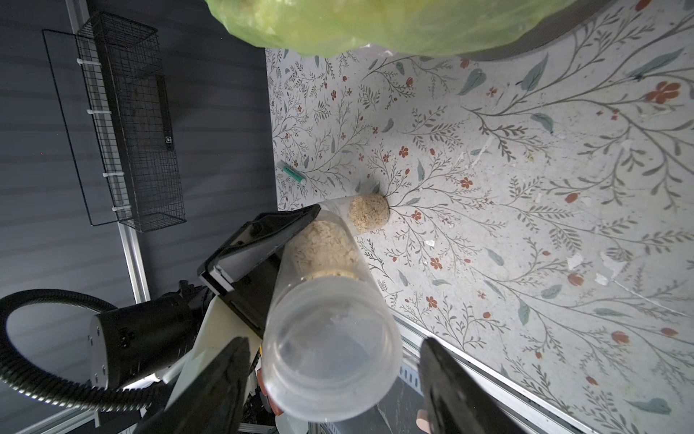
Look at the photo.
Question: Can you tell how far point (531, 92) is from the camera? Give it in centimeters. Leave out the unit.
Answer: 25.4

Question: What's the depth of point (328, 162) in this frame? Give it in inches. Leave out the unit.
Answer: 21.1

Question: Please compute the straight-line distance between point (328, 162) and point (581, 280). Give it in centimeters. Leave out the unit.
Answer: 42.8

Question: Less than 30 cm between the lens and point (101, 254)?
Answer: Nope

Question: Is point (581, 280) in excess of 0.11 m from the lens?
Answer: Yep

